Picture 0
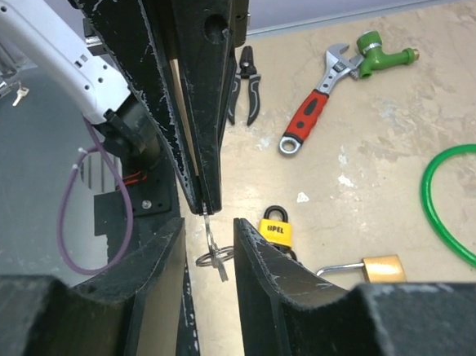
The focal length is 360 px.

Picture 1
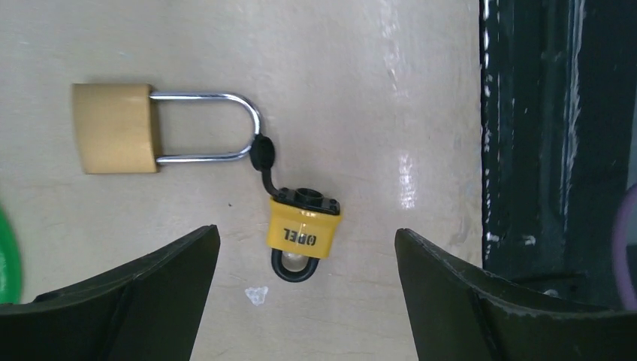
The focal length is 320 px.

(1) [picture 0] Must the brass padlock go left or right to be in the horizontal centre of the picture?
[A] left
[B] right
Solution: A
